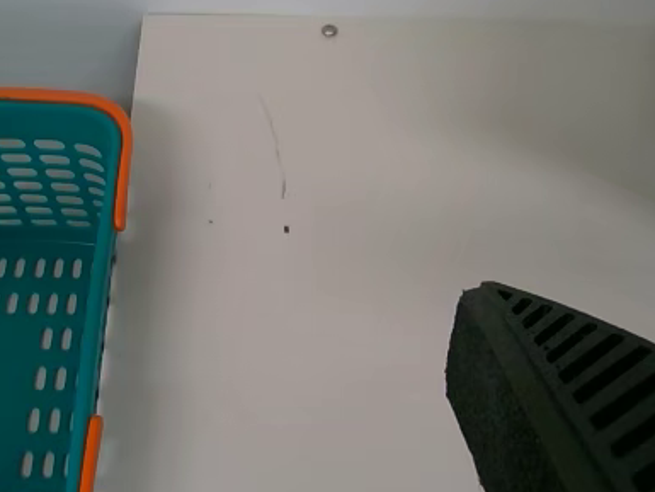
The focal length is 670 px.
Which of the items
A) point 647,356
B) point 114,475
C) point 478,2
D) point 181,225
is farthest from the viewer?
point 478,2

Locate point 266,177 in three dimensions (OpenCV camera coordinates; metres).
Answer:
(-0.049, -0.054, 0.525)

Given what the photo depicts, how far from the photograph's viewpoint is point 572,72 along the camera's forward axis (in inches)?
23.94

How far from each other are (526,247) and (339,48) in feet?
0.783

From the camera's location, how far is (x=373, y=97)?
573 millimetres

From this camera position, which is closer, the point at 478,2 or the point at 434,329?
the point at 434,329

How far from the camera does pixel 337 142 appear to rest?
54.8 centimetres

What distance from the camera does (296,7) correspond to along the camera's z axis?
604mm

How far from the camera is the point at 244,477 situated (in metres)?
0.419

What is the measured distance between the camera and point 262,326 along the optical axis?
467 millimetres

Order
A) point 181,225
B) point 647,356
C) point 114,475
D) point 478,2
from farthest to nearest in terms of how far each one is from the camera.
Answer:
point 478,2, point 181,225, point 114,475, point 647,356

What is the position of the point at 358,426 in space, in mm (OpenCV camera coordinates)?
(19, 119, 442)

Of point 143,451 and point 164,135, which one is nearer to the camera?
point 143,451

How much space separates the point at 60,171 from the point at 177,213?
10.1 centimetres

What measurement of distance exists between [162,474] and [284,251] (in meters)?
0.179

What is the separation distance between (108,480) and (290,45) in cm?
39.1

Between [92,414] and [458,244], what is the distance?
0.293 meters

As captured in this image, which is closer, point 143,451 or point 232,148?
point 143,451

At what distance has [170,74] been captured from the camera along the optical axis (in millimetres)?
565

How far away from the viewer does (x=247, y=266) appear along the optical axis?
1.600 ft

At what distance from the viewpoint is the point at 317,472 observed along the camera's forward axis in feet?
1.397

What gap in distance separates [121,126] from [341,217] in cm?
17.8

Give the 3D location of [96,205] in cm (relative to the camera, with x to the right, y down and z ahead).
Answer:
(-19.3, -3.4, 53.6)
